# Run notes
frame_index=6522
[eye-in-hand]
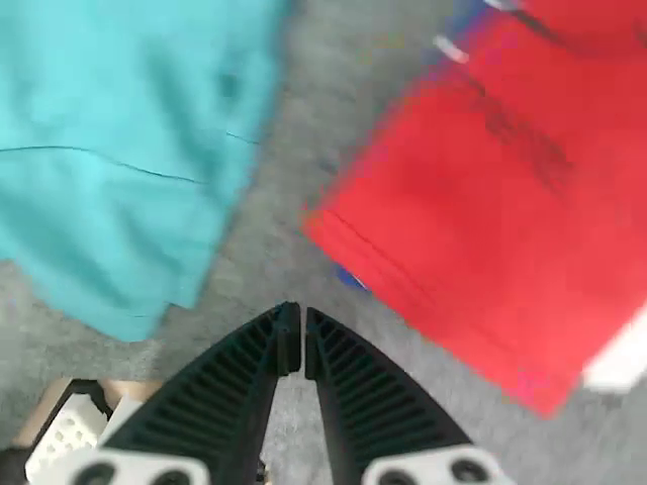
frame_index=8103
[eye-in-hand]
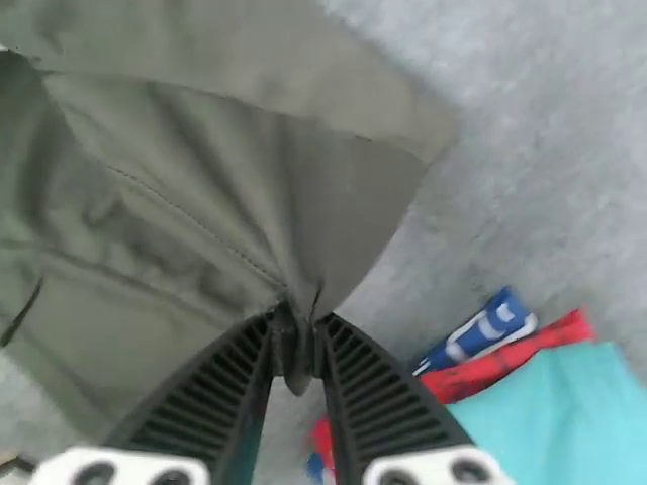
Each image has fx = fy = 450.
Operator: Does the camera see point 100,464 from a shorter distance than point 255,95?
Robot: yes
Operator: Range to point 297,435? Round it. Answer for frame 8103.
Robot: around 29 centimetres
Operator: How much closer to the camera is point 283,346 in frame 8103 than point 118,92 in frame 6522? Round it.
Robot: 9 centimetres
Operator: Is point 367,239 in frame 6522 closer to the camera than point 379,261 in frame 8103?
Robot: yes
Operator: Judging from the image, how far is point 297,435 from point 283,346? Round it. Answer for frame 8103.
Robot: around 19 centimetres
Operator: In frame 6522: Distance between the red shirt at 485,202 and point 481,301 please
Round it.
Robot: around 4 centimetres
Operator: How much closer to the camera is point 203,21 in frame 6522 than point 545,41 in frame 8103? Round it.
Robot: 7 centimetres
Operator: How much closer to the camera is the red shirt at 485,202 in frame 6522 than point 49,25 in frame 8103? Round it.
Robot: 3 centimetres
